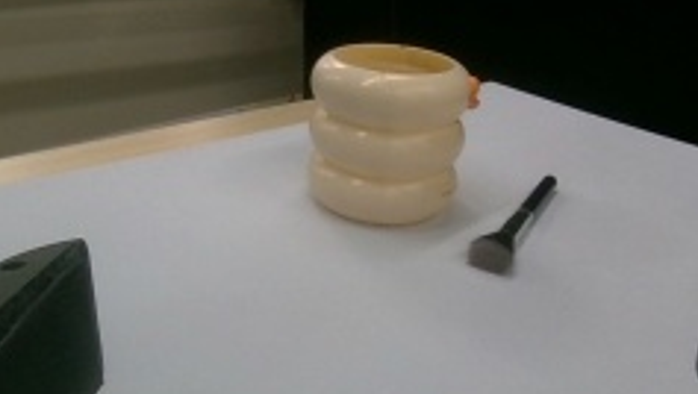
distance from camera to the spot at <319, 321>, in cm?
approximately 31.7cm
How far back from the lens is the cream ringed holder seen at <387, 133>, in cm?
approximately 38.6cm
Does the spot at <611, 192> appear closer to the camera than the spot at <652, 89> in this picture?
yes
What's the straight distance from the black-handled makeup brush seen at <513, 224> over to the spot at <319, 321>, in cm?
approximately 15.4cm
